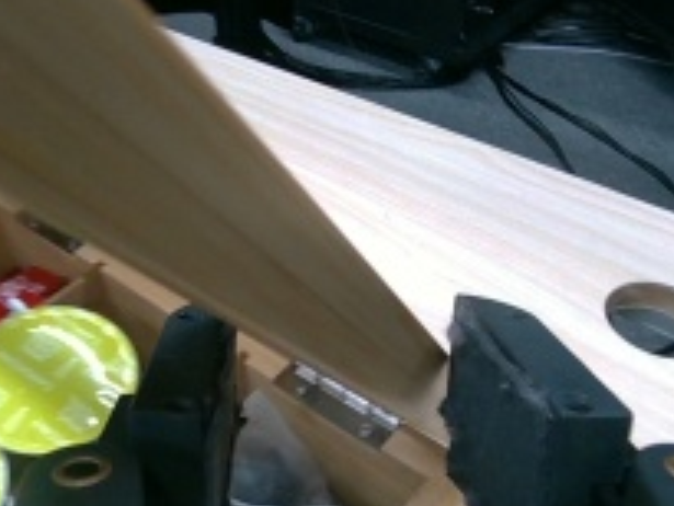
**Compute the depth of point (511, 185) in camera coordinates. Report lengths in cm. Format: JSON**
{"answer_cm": 42.2}

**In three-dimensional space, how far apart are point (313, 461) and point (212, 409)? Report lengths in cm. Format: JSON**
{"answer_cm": 13.2}

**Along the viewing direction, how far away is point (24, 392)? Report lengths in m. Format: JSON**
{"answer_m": 0.206}

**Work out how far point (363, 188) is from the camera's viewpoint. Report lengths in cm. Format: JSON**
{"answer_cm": 41.8}

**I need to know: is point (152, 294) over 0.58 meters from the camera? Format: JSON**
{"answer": false}

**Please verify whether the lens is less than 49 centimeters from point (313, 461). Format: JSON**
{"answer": true}

